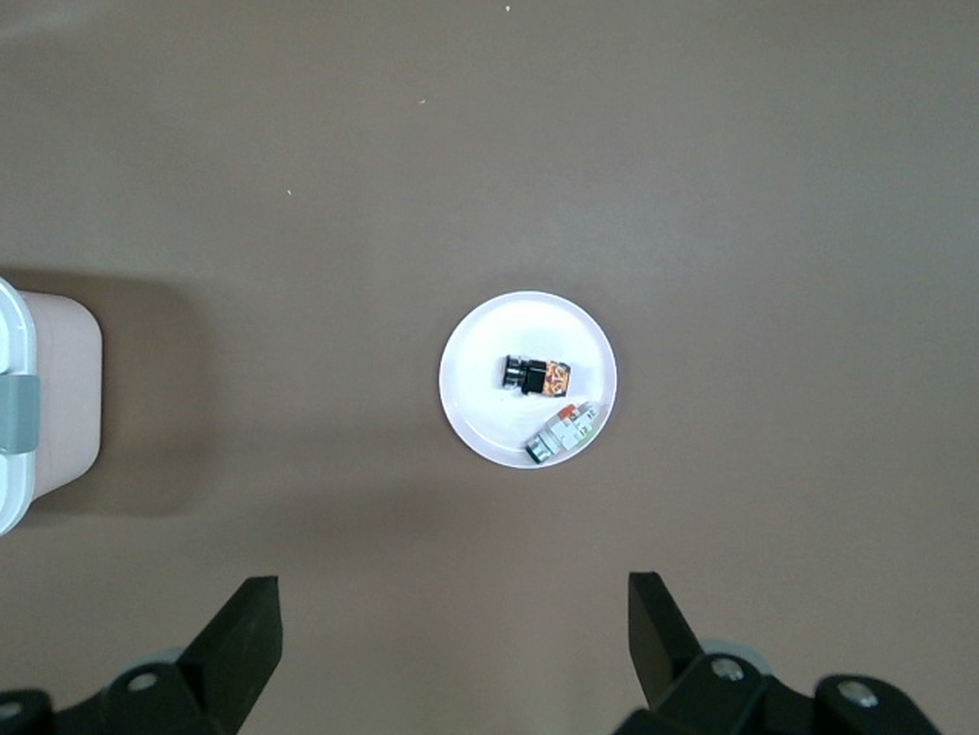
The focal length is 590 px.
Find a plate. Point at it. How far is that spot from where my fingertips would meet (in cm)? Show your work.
Where the fingertips would meet: pixel (453, 585), depth: about 16.4 cm
Plate: pixel (536, 325), depth: about 62.5 cm
Ahead = object depth - fingertip depth = 62.5 - 16.4 = 46.1 cm
Right of the fingertips: about 5.6 cm
Down from the fingertips: about -10.7 cm
Straight-line distance = sqrt(ahead^2 + right^2 + down^2) = sqrt(46.1^2 + 5.6^2 + (-10.7)^2) = 47.7 cm
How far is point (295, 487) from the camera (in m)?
0.642
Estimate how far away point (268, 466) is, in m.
0.640
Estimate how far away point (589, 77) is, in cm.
61.1
